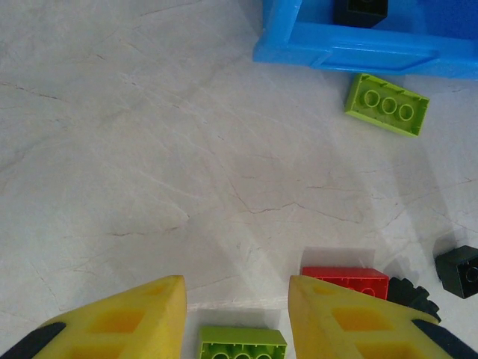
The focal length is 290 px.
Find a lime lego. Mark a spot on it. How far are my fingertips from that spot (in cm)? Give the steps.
Where the fingertips would meet: pixel (237, 291), depth ≈ 9.3 cm
Lime lego: pixel (243, 344), depth ≈ 20.7 cm
Forward = object depth − fingertip depth = 20.7 − 9.3 = 11.4 cm
Right of the fingertips ≈ 0.5 cm
Down from the fingertips ≈ 8.1 cm
Total distance = √(forward² + right² + down²) = √(11.4² + 0.5² + 8.1²) = 14.0 cm
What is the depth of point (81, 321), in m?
0.06
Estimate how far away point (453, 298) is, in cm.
26.5
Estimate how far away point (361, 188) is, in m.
0.24
